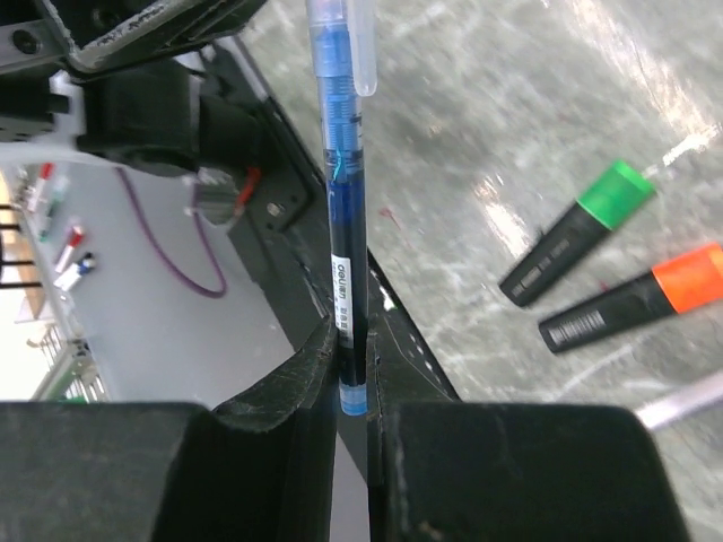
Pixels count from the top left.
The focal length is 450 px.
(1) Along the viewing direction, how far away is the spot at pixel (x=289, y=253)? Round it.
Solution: It's about 41cm away.
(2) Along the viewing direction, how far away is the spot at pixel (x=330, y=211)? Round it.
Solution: It's about 11cm away.
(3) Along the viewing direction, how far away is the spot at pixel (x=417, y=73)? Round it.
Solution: It's about 33cm away.
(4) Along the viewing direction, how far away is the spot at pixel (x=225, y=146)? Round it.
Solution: It's about 38cm away.
